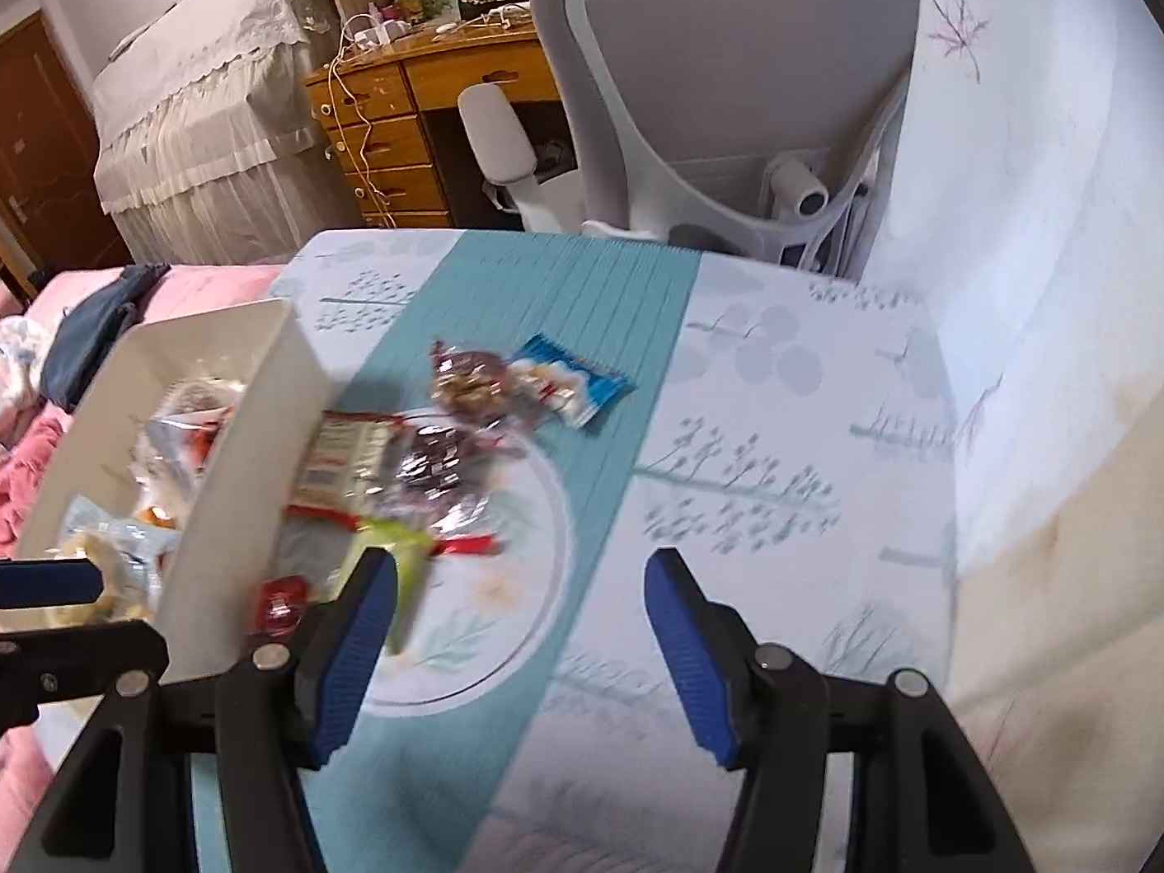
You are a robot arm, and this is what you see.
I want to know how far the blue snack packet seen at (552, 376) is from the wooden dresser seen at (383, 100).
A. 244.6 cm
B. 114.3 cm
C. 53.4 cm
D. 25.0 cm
B
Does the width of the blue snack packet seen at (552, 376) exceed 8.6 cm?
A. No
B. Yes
A
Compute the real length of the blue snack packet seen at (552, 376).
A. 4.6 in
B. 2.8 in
B
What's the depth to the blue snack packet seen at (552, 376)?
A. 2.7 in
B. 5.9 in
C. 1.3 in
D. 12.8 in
D
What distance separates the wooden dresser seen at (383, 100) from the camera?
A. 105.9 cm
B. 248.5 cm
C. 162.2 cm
A
